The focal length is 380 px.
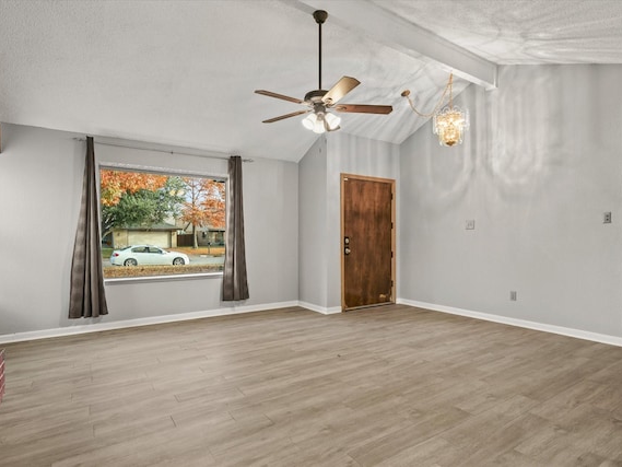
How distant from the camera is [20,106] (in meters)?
4.11

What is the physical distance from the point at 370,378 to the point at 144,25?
3.61m

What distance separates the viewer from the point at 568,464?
198 cm

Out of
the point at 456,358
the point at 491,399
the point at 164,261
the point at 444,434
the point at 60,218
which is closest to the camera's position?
the point at 444,434

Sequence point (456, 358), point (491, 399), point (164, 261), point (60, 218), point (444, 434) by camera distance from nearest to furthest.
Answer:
1. point (444, 434)
2. point (491, 399)
3. point (456, 358)
4. point (60, 218)
5. point (164, 261)

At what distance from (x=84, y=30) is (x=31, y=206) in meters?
2.23

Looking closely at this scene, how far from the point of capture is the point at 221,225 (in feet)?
19.4

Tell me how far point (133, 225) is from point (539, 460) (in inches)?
198

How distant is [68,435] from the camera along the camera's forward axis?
232 cm

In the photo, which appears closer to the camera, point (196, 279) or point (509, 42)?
point (509, 42)

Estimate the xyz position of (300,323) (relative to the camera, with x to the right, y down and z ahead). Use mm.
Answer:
(-147, 1214, 5188)

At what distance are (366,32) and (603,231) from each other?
11.0 feet

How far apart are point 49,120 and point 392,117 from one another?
4.50m

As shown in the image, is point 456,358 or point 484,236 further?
point 484,236

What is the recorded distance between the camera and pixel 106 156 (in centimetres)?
491

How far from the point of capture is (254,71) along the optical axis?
421 cm

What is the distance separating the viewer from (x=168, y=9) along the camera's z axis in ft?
10.6

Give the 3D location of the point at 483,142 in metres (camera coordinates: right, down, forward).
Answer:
(2.42, -1.27, 5.35)

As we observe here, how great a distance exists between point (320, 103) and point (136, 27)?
1.80m

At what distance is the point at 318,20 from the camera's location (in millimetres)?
3387

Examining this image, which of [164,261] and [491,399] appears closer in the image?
[491,399]

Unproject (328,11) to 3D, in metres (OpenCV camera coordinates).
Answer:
(0.15, -1.92, 3.31)

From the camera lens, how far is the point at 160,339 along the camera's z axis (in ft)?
14.5
